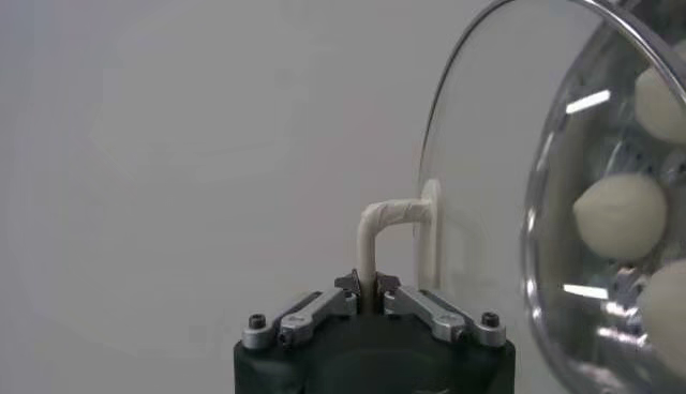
Q: Under 100 centimeters from the camera, the point at <135, 157>?
A: Yes
Q: Distance of the point at <620, 132> from the lens? (in centimetres)
A: That's 32.7 centimeters.
Q: What is the direct line distance between the point at <428, 77> and the point at <128, 338>? (in centimetres)
A: 56.6 centimeters or so.
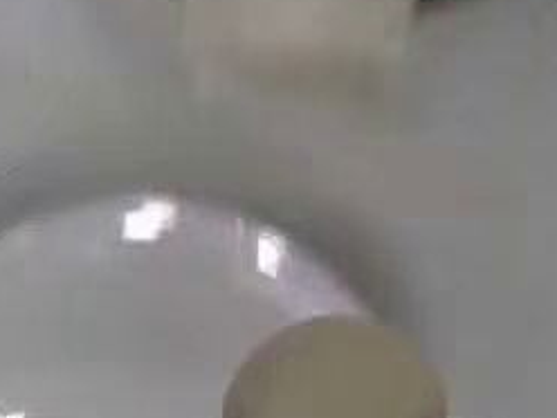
Q: Under 90 centimeters from the camera, the point at <461, 192>?
A: Yes
Q: Distance of the point at <297, 124> from the lens? (in centimetres)
A: That's 46.5 centimeters.
Q: What is the direct line distance between the point at <297, 124> and the point at <286, 410>? (in centimetres)
A: 26.6 centimeters or so.
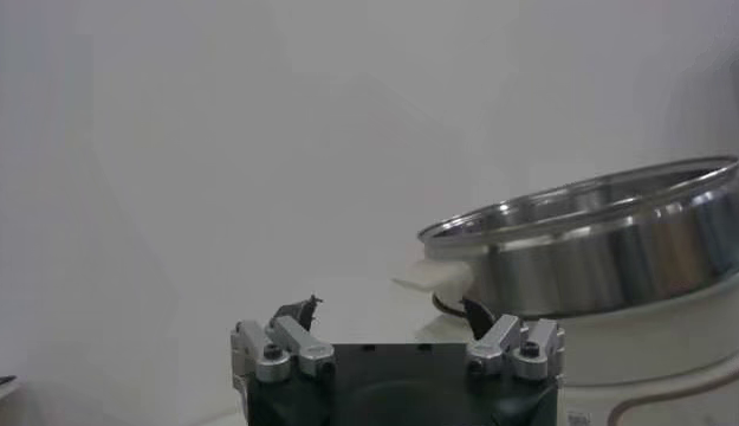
Q: Under 100 centimeters from the camera, the point at <186, 186>?
A: Yes
Q: Distance of the point at <511, 167> from the lens? (in centimetres)
A: That's 72.0 centimeters.
Q: What is the direct line distance between the point at <199, 348> and the point at <186, 186>? (in centimetres)
A: 25.5 centimeters or so.
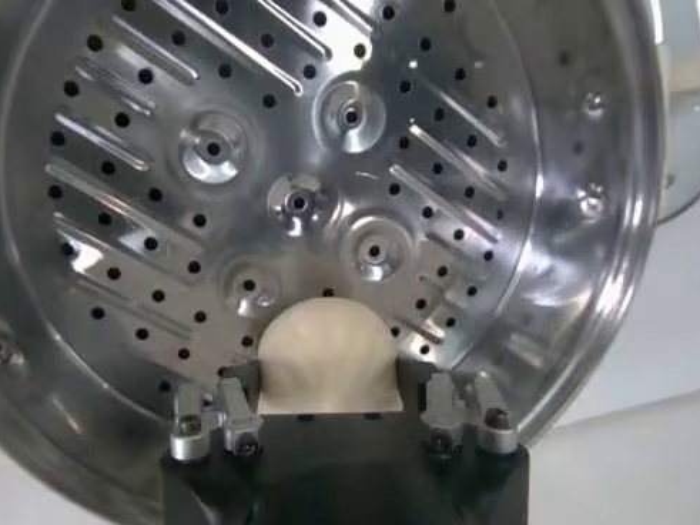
Q: Under 60 centimeters from the camera, the point at <375, 374>?
A: Yes
Q: Distance of the point at <566, 260> from the lens? (in centimetres)
A: That's 26.1 centimeters.
Q: What is the direct line distance between the point at <603, 121> and the point at <582, 398>? (in centimetres)
A: 38.5 centimeters or so.
